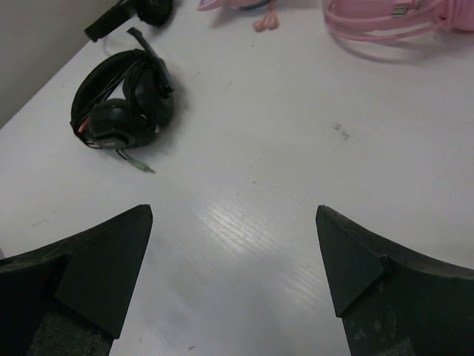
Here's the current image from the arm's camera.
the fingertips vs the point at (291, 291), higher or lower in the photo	Higher.
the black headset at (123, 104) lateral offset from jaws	Left 0.143 metres.
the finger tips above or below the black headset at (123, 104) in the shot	Below.
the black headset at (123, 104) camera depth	0.355 metres.
